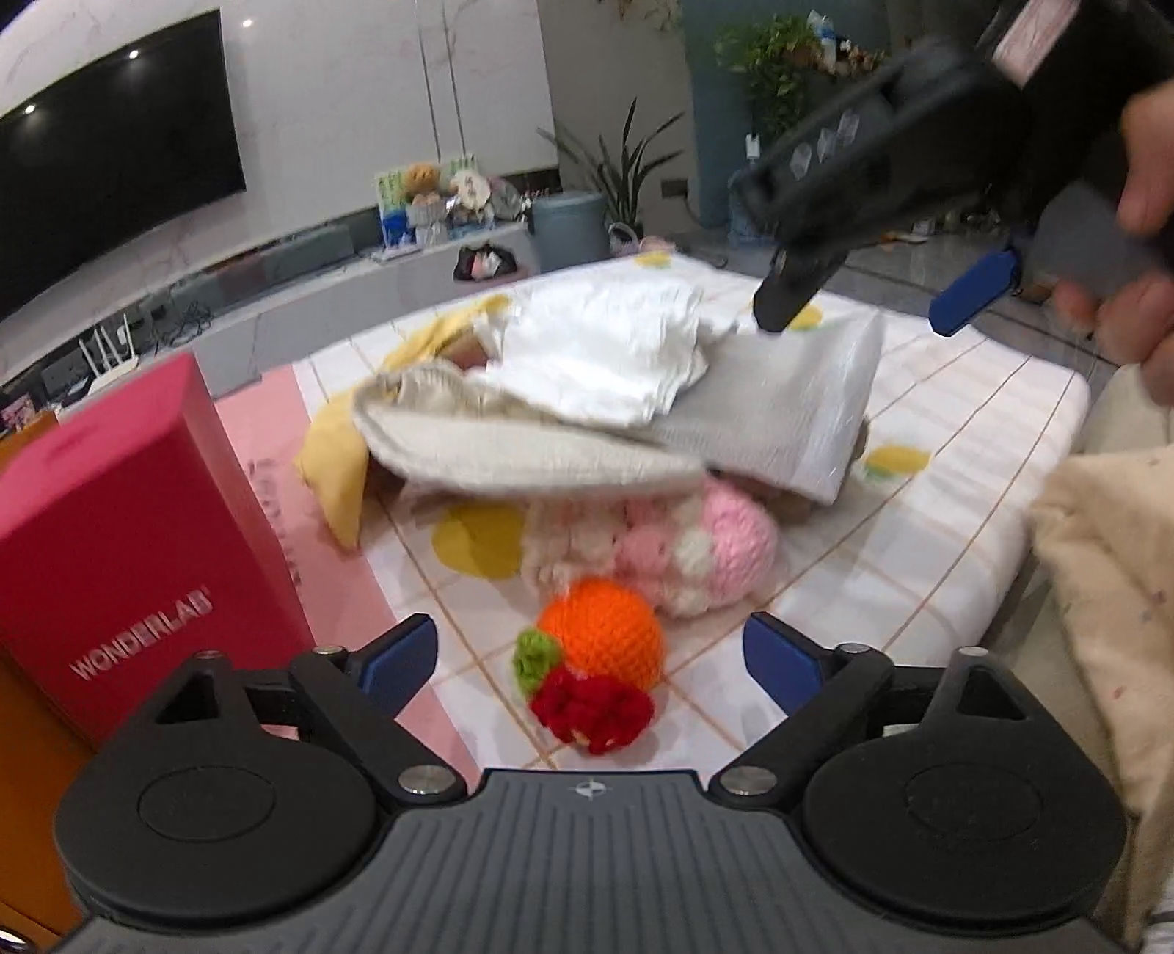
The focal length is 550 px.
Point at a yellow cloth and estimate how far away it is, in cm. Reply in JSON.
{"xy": [332, 461], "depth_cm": 23.5}
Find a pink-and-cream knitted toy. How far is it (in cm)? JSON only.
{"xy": [690, 555], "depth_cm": 19.1}
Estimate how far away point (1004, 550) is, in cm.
20.9
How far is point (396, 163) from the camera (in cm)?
157.2
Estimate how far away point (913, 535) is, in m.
0.225
